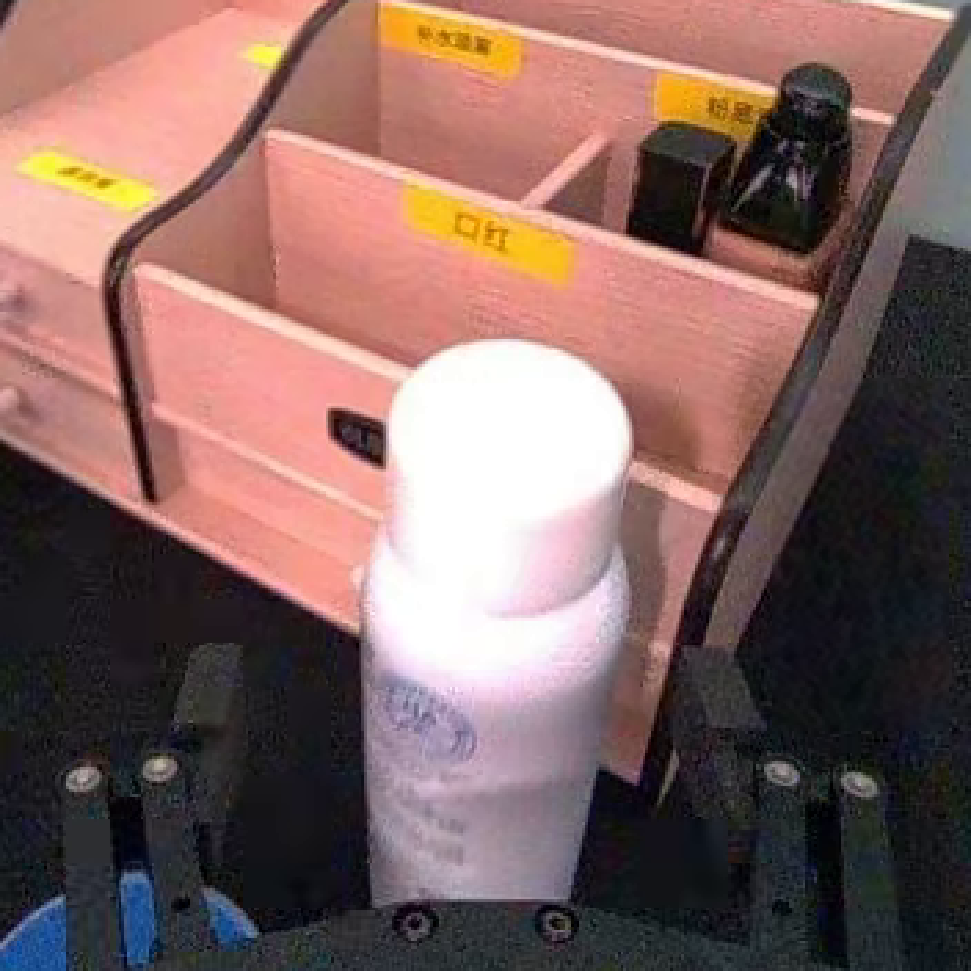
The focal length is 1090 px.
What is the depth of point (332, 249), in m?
0.318
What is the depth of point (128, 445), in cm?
32.3
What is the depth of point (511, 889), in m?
0.205
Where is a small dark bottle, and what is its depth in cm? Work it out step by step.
Position in the image: (790, 180)
Opposite edges: (770, 242), (829, 66)
Size in the image = √((829 - 770)² + (242 - 66)²) = 186 px
Actual size ≈ 4.2 cm
Depth = focal length · actual size / size in the image = 1090 · 4.2 / 186 = 24.6 cm
